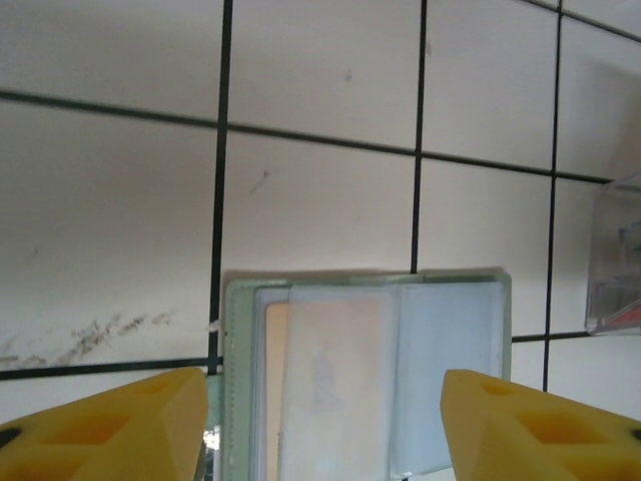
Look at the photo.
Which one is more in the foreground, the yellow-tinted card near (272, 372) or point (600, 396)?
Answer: the yellow-tinted card near (272, 372)
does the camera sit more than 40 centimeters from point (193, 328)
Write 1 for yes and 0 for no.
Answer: 0
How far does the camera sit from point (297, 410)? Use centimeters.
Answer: 17.9 centimeters
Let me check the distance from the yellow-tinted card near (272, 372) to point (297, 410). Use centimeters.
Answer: 2.2 centimeters
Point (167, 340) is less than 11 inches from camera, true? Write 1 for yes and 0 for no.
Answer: 1
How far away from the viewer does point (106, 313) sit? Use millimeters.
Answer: 152 millimeters
